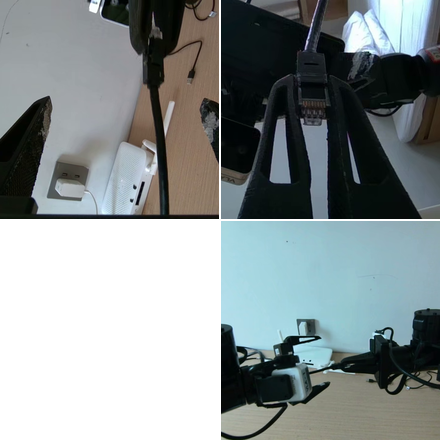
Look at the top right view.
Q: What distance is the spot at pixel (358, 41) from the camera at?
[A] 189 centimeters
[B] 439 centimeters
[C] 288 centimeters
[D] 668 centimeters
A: A
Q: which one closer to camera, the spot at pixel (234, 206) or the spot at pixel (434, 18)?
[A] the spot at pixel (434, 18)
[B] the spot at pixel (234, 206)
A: A
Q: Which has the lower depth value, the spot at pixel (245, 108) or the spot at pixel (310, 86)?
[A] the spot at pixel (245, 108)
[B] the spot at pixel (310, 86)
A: B
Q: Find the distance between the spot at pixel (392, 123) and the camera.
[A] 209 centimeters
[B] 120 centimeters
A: A
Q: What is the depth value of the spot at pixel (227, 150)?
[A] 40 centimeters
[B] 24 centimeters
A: B
